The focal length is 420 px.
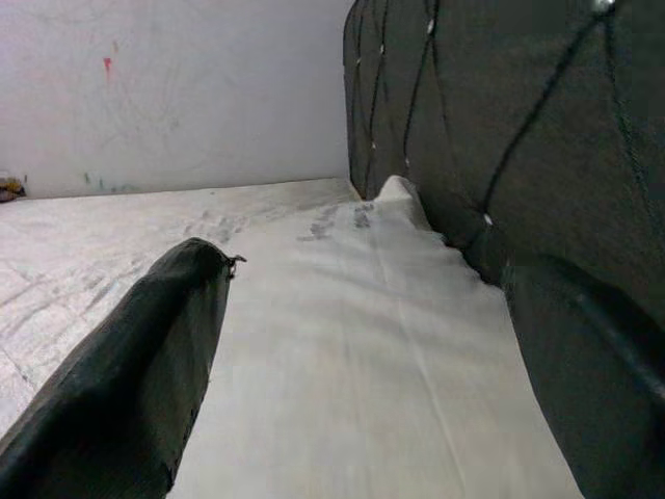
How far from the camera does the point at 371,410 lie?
232 millimetres

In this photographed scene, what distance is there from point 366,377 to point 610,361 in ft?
0.64

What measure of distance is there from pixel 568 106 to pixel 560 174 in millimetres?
42

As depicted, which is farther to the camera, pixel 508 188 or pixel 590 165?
pixel 508 188

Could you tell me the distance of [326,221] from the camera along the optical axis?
1.405ft

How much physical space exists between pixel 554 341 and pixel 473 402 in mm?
166

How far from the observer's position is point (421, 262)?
382 mm

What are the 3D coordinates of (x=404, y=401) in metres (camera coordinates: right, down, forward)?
(0.040, 0.086, 0.237)

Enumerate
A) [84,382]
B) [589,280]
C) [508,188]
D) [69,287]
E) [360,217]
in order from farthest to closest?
[69,287] → [360,217] → [508,188] → [589,280] → [84,382]

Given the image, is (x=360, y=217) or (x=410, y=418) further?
(x=360, y=217)

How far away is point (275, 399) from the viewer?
0.729ft

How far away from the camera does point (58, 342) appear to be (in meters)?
0.54

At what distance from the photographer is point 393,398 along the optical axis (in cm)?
23.8

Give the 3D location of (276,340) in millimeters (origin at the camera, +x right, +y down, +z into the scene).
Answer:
(-35, 57, 259)

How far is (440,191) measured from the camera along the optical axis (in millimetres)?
502

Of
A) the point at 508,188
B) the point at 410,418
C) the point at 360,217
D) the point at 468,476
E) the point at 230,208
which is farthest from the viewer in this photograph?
the point at 230,208

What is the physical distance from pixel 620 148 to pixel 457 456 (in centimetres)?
17.8

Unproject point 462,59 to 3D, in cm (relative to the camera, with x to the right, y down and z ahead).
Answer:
(12.4, -17.9, 40.4)

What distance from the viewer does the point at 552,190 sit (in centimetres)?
28.4

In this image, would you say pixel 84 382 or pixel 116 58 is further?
pixel 116 58

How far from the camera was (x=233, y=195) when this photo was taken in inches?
46.42

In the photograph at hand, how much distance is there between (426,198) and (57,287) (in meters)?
0.61

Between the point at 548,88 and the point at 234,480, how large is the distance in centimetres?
29.1
